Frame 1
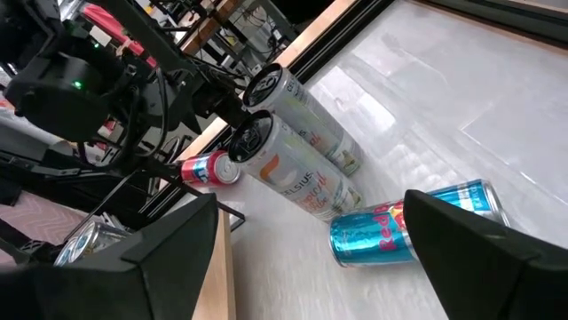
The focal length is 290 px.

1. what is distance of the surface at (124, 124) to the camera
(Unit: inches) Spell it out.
thirteen inches
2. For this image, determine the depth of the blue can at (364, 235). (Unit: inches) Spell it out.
ten inches
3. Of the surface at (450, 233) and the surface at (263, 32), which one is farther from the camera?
the surface at (263, 32)
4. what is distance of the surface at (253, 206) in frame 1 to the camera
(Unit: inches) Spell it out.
eighteen inches
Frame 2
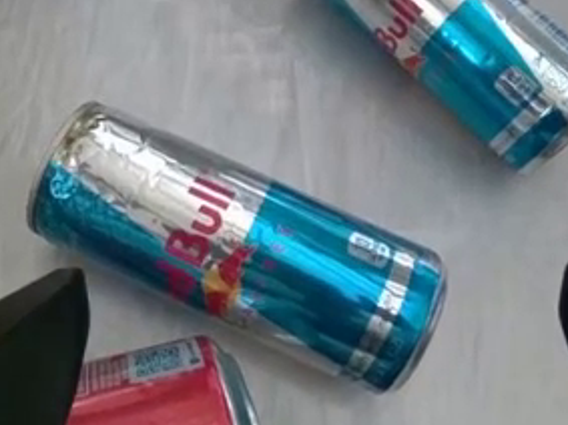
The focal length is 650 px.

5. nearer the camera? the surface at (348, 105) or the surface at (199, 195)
the surface at (199, 195)
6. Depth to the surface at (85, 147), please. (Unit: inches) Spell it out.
eight inches
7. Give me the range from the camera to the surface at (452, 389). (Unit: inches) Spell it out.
ten inches
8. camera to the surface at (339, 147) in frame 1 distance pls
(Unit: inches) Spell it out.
thirteen inches
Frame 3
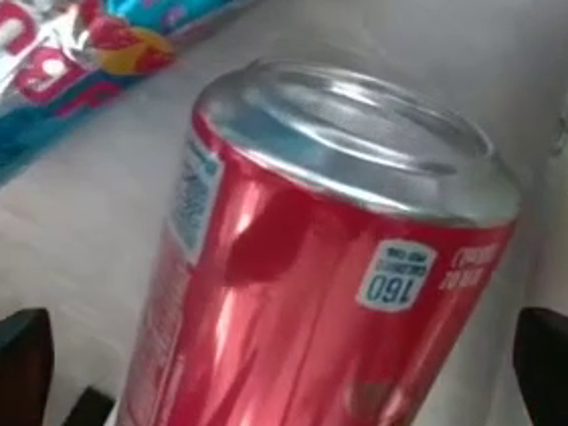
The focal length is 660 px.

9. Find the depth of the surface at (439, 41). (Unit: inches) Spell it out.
six inches
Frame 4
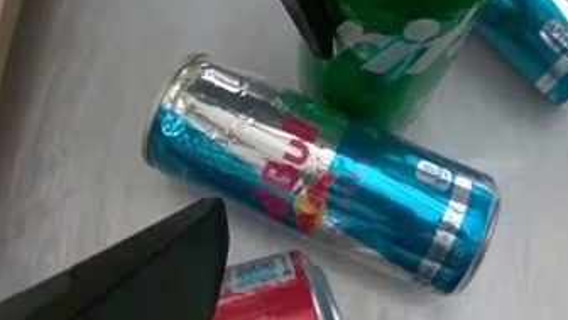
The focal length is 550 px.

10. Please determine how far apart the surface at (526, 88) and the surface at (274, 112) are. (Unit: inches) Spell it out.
six inches
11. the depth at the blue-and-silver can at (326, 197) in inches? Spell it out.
eight inches
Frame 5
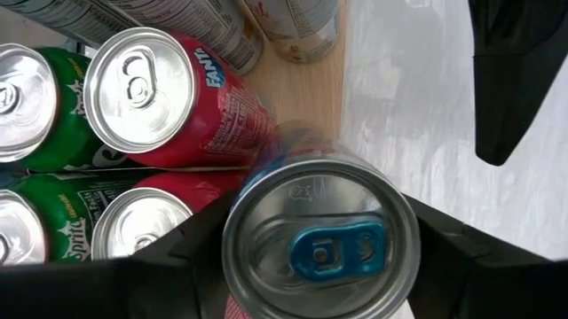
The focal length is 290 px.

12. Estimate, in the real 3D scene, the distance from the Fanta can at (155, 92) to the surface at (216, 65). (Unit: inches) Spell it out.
one inch
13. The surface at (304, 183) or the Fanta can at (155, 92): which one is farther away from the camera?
the Fanta can at (155, 92)
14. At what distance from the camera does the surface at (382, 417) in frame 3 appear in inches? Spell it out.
five inches
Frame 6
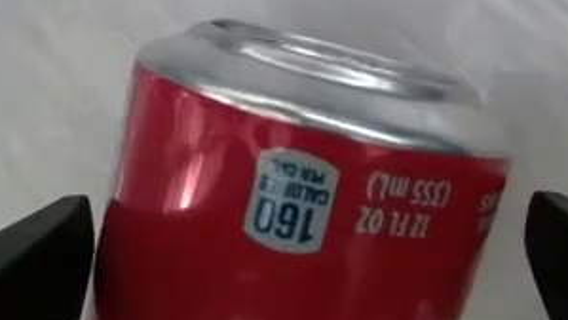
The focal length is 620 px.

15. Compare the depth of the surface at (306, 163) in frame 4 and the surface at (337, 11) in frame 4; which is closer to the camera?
the surface at (337, 11) in frame 4
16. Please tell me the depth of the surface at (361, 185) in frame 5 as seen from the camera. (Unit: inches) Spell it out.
three inches
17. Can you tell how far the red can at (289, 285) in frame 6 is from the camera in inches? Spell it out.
three inches
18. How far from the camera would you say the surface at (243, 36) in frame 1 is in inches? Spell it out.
one hundred twenty-seven inches
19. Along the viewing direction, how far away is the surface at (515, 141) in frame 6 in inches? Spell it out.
six inches
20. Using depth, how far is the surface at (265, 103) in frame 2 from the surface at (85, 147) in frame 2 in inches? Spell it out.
four inches
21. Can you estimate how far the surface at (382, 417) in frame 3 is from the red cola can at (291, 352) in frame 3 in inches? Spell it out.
one inch
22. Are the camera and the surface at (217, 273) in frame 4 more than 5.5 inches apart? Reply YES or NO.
NO
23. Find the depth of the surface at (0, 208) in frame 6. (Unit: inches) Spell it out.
seven inches
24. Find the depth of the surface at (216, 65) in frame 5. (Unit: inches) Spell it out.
five inches
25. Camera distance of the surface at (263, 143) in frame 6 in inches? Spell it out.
three inches
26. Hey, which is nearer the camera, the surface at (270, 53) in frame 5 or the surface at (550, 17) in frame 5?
the surface at (550, 17) in frame 5
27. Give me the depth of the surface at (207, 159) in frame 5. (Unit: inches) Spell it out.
five inches
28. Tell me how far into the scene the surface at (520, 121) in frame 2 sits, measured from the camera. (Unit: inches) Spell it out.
ten inches
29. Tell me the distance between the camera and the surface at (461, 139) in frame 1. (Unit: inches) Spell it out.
eleven inches
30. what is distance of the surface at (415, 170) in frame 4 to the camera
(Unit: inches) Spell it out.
eight inches
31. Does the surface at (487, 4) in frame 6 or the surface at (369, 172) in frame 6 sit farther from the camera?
the surface at (487, 4) in frame 6
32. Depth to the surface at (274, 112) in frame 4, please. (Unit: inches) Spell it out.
eight inches
